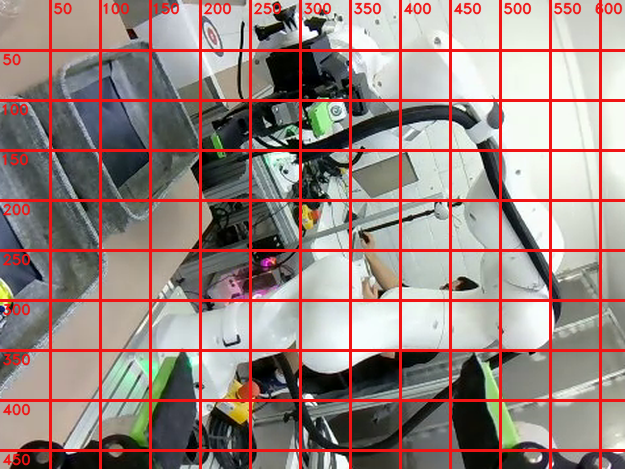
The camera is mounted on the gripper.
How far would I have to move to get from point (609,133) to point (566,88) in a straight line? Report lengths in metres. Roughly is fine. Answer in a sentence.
Point (609,133) and point (566,88) are 0.5 m apart.

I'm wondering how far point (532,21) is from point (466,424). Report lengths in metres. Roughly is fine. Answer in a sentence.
The real-world distance between point (466,424) and point (532,21) is approximately 3.6 m.

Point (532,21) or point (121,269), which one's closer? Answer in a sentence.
Point (121,269) and point (532,21) differ in depth, and the closer of them is point (121,269).

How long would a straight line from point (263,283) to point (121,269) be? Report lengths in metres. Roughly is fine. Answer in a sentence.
The actual distance between point (263,283) and point (121,269) is close to 2.0 m.

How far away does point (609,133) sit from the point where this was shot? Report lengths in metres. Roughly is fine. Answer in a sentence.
The depth of point (609,133) is 2.8 m.

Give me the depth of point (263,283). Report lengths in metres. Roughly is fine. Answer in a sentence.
The camera is separated from point (263,283) by 2.6 m.

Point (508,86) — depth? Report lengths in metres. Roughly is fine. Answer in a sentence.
The depth at point (508,86) is 3.2 m.

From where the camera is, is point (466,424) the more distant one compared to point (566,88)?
no

